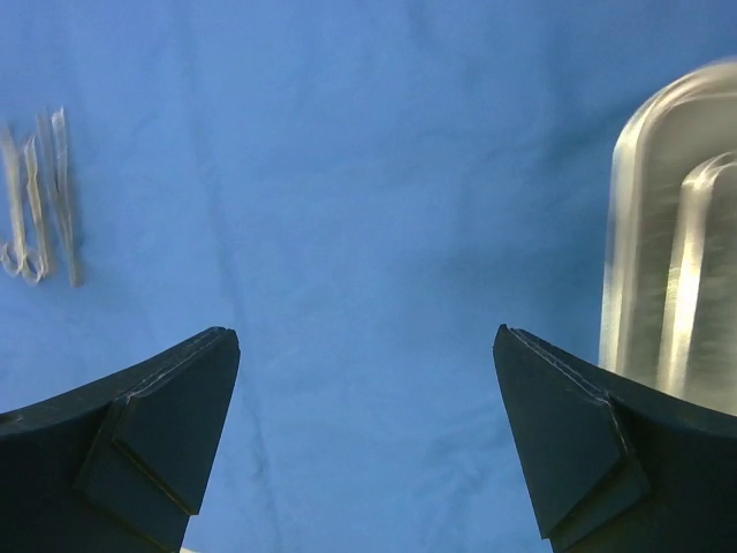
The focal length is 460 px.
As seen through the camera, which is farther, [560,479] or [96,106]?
[96,106]

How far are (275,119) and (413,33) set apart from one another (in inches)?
3.63

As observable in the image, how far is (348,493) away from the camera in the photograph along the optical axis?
33.1 cm

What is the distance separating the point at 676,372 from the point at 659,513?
0.609ft

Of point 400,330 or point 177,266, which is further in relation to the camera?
point 177,266

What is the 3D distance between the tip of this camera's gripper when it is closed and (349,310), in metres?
0.13

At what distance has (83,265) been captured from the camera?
0.37 meters

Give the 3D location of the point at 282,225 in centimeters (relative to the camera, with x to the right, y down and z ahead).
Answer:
(-5.2, -3.1, 28.4)

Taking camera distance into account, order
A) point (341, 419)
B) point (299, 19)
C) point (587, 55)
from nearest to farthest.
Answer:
point (587, 55)
point (299, 19)
point (341, 419)

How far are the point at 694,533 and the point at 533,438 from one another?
54 millimetres

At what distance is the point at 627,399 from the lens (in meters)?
0.08

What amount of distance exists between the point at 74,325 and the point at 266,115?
0.28m

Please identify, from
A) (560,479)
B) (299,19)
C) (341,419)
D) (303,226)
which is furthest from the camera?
(341,419)

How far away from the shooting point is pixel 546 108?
0.21 metres

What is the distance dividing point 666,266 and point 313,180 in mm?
187

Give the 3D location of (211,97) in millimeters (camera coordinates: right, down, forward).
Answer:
(-96, -110, 278)

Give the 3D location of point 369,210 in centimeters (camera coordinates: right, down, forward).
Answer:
(0.2, -3.7, 25.8)

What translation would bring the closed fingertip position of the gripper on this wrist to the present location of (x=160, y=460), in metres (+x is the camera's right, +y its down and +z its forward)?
(-0.041, 0.021, -0.053)

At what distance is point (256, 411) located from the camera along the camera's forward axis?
0.34m

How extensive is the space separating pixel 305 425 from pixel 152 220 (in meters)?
0.19

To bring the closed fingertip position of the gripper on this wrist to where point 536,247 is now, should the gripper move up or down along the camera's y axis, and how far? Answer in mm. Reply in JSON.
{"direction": "up", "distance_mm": 33}

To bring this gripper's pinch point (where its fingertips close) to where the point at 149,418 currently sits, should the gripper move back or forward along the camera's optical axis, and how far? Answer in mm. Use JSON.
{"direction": "back", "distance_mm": 58}

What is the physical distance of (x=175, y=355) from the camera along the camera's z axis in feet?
0.37

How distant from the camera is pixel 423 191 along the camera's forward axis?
24.2 centimetres

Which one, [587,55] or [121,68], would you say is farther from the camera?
[121,68]

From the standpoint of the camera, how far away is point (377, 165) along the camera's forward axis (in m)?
0.25

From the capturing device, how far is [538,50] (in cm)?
20.2
